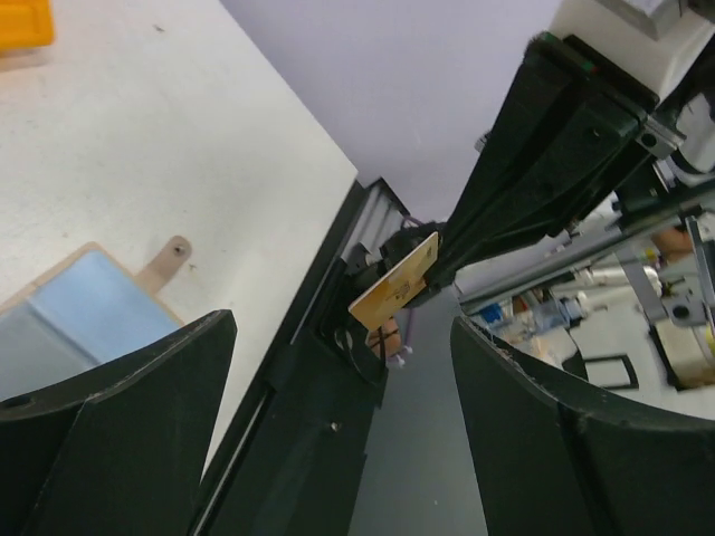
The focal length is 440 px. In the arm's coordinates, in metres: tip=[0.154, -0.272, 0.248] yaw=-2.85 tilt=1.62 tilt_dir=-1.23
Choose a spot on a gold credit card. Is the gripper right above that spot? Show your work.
Gold credit card: at (403, 281)
Where the gripper would land: (64, 473)
Error right in the image ≈ 0.052 m
Error up in the image ≈ 0.059 m
Image right, in the arm's axes = (cos(yaw), sin(yaw)) = (cos(-2.85), sin(-2.85)) = (-0.958, -0.287)
Image up, in the arm's axes = (-sin(yaw), cos(yaw)) = (0.287, -0.958)
Move = error right × image right + error up × image up = 0.052 × (-0.958, -0.287) + 0.059 × (0.287, -0.958) = (-0.033, -0.071) m
Target = tip + move = (0.154, -0.272) + (-0.033, -0.071) = (0.121, -0.343) m
Length of the move = √((-0.033)² + (-0.071)²) = 0.078 m
Lined up (within 0.02 m)? 0.078 ≥ 0.02, so no
